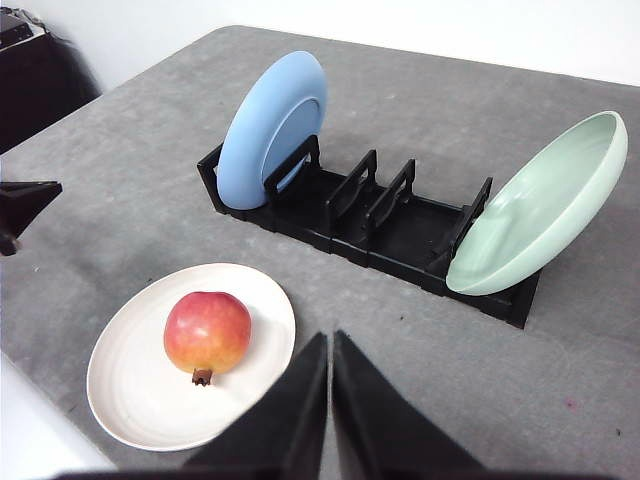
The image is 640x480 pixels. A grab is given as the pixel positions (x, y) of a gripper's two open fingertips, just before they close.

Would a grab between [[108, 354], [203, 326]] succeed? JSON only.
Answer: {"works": false, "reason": "finger_hits_object"}

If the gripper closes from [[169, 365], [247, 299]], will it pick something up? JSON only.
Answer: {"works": true}

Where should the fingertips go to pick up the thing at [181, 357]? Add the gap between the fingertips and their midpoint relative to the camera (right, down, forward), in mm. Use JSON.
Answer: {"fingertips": [[159, 345], [253, 319]], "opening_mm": 88, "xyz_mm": [-112, 87, 419]}

